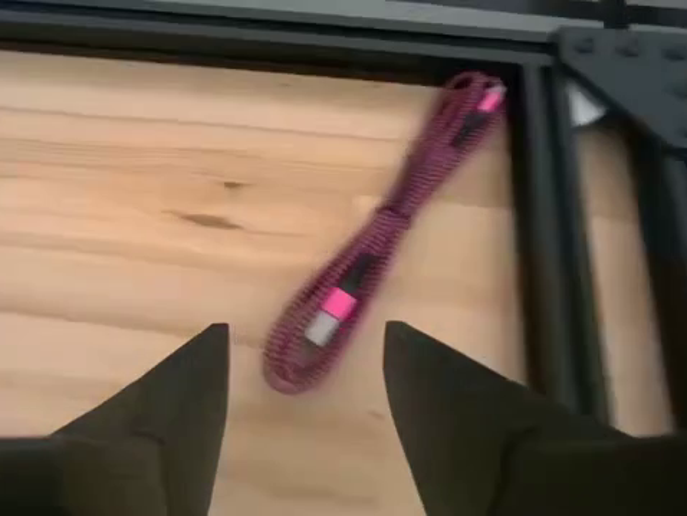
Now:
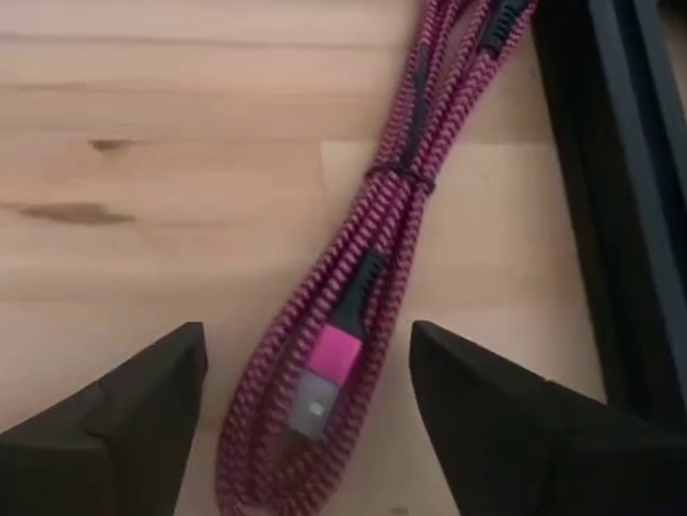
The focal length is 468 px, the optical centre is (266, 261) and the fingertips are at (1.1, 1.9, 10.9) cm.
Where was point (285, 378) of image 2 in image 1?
[305, 315]
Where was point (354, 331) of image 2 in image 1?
[351, 293]
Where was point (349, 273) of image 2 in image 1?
[353, 261]
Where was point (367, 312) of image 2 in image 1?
[360, 285]
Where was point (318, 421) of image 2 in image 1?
[323, 337]
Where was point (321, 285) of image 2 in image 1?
[335, 266]
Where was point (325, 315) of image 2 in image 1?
[335, 282]
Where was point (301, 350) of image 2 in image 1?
[316, 302]
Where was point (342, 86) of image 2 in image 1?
[372, 162]
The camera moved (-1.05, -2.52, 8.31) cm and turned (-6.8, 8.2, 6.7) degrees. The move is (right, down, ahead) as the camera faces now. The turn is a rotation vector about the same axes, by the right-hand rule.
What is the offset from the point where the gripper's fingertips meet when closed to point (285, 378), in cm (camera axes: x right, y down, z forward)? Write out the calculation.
Match in image 1: (305, 315)
Lens distortion: small
Corrected for the turn = (305, 315) rotated by (6.8, -8.2, -6.7) degrees = (241, 258)
Parallax in y = 258 - 378 = -120 px
Pixels from centre = 258 - 261 = -3 px
Depth = (focal length * move down - pixels from centre * move ahead) / parallax = (468 * (-2.52) - (-3) * 8.31) / (-120) = (-1179.36 - (-24.93)) / (-120) = -1154.43 / (-120) = 9.6 cm
Right of the camera = (x - centre x) * depth / focal length = (285 - 266) * 9.6 / 468 = 0.4 cm
Down from the camera = (y - centre y) * depth / focal length = (378 - 261) * 9.6 / 468 = 2.4 cm
From the fingertips = (right, down, depth) - fingertips = (0.4, 2.4, 9.6) - (1.1, 1.9, 10.9) = (-0.7, 0.5, -1.3) cm
Is that point where the fingertips would close? yes
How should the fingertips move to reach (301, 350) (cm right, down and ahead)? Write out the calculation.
Match in image 1: (316, 302)
Lens distortion: small
Corrected for the turn = (316, 302) rotated by (6.8, -8.2, -6.7) degrees = (250, 244)
Parallax in y = 244 - 350 = -106 px
Pixels from centre = 244 - 261 = -17 px
Depth = (focal length * move down - pixels from centre * move ahead) / parallax = (468 * (-2.52) - (-17) * 8.31) / (-106) = (-1179.36 - (-141.27)) / (-106) = -1038.09 / (-106) = 9.8 cm
Right of the camera = (x - centre x) * depth / focal length = (301 - 266) * 9.8 / 468 = 0.7 cm
Down from the camera = (y - centre y) * depth / focal length = (350 - 261) * 9.8 / 468 = 1.9 cm
From the fingertips = (right, down, depth) - fingertips = (0.7, 1.9, 9.8) - (1.1, 1.9, 10.9) = (-0.4, 0.0, -1.1) cm
Is that point where the fingertips would close? yes
